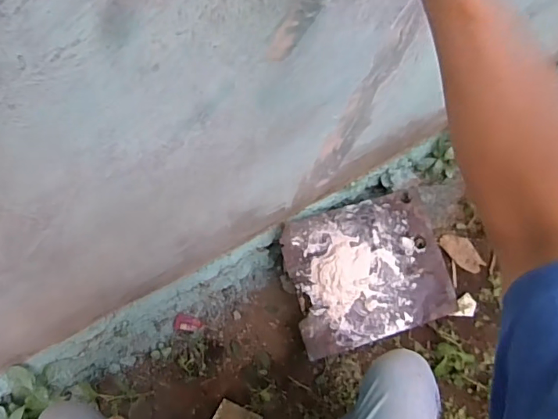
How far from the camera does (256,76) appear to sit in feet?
2.00

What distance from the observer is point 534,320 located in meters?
0.30

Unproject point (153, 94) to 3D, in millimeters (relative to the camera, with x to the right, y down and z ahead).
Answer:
(-145, -130, 514)

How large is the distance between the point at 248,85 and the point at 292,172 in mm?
376

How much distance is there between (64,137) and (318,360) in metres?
0.91

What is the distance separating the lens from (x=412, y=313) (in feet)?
4.02

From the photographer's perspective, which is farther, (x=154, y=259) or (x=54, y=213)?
(x=154, y=259)

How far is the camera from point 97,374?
3.644 ft

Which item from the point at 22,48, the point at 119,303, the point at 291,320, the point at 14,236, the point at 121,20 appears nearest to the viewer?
the point at 22,48

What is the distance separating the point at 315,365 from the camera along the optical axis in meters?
1.19

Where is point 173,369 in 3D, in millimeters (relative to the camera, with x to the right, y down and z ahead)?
(-278, 422, 1146)

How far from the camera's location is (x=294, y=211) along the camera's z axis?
47.57 inches

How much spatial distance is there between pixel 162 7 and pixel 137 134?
17.1 cm

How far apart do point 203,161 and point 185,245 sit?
12.95 inches

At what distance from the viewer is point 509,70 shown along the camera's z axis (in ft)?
1.10

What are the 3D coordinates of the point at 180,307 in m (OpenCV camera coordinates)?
(-0.267, 0.265, 1.183)

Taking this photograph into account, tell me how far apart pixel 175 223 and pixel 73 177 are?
311mm

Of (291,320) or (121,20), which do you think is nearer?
(121,20)

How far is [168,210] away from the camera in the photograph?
2.543ft

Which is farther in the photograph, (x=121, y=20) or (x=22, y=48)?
(x=121, y=20)

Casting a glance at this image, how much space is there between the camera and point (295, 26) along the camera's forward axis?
1.891ft

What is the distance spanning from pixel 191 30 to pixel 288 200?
0.68 m

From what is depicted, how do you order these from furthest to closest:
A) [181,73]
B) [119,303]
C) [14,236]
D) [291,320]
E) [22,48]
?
[291,320]
[119,303]
[14,236]
[181,73]
[22,48]
